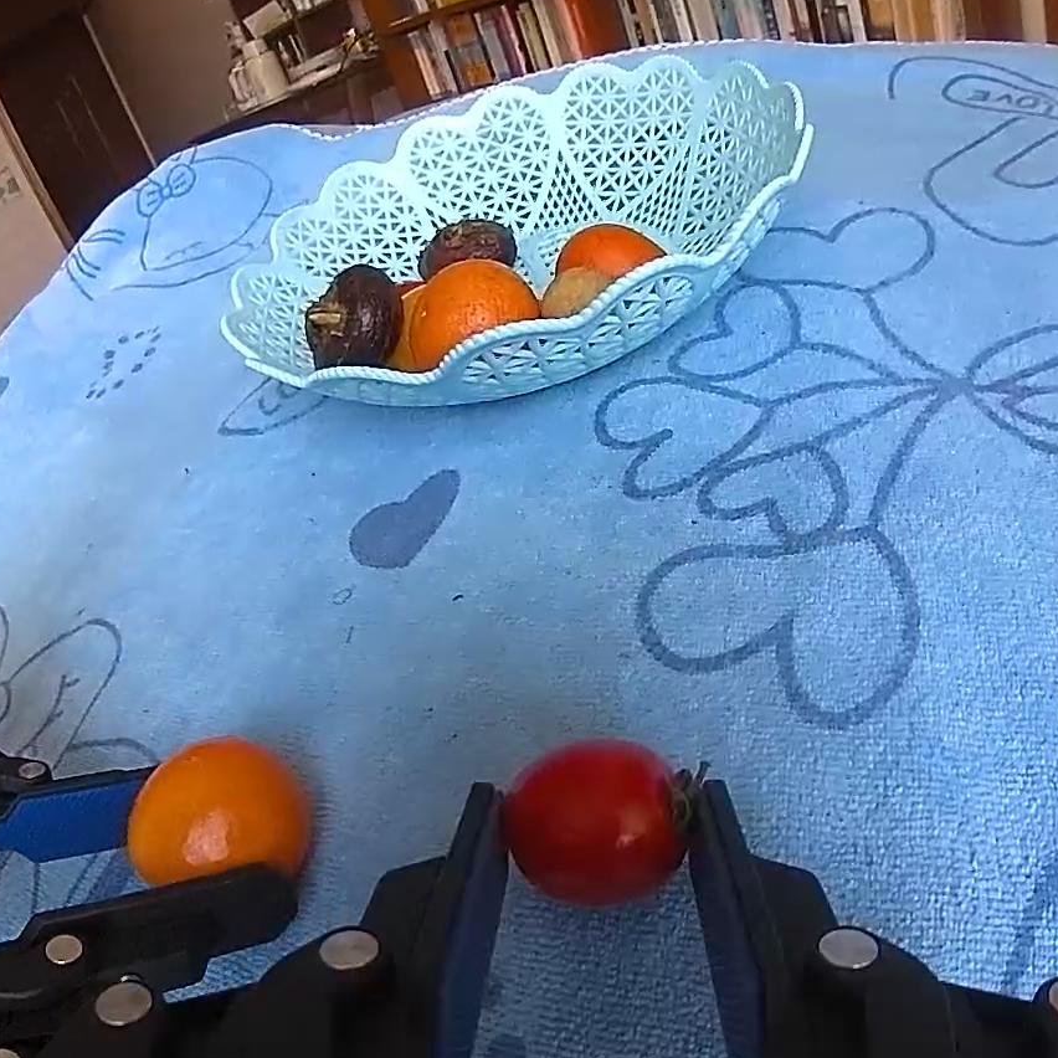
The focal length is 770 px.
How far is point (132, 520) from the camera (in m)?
0.265
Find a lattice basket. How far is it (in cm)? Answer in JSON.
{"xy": [691, 157], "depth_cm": 27.1}
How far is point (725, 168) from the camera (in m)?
0.258
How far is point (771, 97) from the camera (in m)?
0.226
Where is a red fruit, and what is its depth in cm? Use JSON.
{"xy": [594, 818], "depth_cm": 10.9}
